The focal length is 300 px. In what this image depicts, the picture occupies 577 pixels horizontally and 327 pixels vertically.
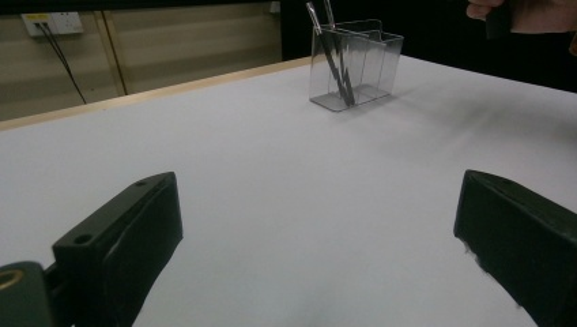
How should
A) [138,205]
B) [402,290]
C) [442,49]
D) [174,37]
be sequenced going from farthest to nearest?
[174,37]
[442,49]
[402,290]
[138,205]

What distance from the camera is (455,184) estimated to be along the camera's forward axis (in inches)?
10.83

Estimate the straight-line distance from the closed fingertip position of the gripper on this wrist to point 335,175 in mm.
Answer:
171

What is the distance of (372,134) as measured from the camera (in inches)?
13.82

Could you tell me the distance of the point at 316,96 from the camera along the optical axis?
0.414 metres

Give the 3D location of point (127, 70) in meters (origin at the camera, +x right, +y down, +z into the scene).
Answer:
(-0.736, -0.427, 1.333)

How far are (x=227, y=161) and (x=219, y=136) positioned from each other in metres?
0.053

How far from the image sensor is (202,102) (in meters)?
0.414

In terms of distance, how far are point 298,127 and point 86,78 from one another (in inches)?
50.27

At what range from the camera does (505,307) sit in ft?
0.574

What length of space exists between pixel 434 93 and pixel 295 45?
3.495 ft

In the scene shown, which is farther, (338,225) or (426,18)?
(426,18)

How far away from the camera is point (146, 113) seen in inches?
14.84

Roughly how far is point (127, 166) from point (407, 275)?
25.9 centimetres

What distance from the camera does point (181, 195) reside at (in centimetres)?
25.0

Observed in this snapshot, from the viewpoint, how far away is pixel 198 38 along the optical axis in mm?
1468

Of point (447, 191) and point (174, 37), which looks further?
point (174, 37)

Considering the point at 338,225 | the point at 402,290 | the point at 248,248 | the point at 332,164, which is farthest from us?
the point at 332,164

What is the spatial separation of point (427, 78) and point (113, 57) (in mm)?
1297

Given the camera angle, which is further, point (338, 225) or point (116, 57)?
point (116, 57)

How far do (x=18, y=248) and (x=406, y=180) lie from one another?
307mm

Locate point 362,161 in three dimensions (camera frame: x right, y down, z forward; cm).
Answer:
(7.5, -0.3, 30.2)

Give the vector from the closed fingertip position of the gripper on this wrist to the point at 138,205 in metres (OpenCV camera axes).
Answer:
(-0.048, 0.003, -0.040)

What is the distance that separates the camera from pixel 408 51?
104.6 cm

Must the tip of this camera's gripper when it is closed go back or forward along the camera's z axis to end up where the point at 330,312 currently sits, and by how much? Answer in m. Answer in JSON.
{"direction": "forward", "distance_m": 0.056}

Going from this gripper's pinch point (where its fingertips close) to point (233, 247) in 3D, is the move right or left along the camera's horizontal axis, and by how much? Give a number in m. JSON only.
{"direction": "left", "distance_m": 0.048}

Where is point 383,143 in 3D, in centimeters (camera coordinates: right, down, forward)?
(10.6, -2.3, 33.3)
